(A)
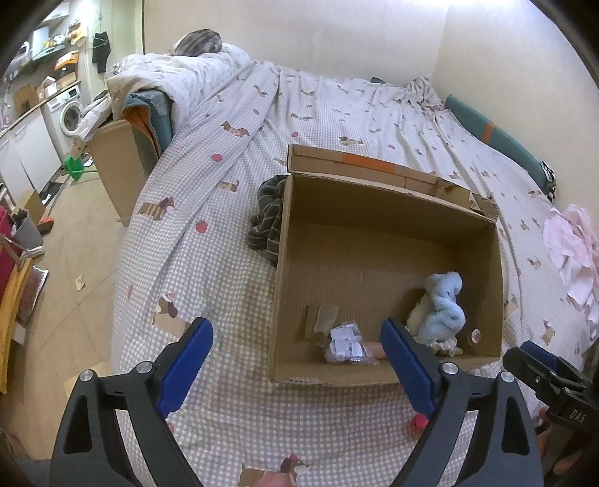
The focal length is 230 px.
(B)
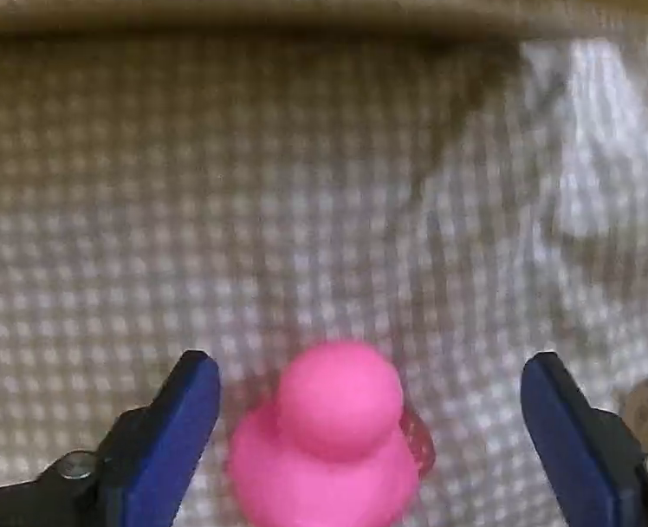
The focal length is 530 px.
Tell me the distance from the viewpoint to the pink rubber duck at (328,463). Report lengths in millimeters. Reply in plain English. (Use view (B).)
The pink rubber duck at (328,463) has a depth from the camera of 109 millimetres.

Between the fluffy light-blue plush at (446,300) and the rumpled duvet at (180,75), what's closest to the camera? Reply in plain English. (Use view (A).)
Weighing the fluffy light-blue plush at (446,300) against the rumpled duvet at (180,75) for camera distance, the nearer is the fluffy light-blue plush.

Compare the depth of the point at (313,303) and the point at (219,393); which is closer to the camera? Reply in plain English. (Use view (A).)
Between the point at (313,303) and the point at (219,393), the lens is nearest to the point at (219,393).

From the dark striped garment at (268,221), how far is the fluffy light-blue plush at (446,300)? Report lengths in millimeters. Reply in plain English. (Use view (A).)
The fluffy light-blue plush at (446,300) lies at a distance from the dark striped garment at (268,221) of about 251 millimetres.

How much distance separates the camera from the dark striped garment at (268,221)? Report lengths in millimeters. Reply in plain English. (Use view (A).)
Relative to the camera, the dark striped garment at (268,221) sits at a depth of 316 millimetres.

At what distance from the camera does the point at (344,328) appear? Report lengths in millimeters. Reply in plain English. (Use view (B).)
The distance from the camera to the point at (344,328) comes out to 141 millimetres.

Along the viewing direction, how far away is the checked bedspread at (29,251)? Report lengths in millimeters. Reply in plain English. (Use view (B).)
Measured from the camera, the checked bedspread at (29,251) is 125 millimetres away.

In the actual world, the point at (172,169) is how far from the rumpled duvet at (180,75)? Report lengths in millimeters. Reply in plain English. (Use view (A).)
The rumpled duvet at (180,75) lies at a distance from the point at (172,169) of about 256 millimetres.

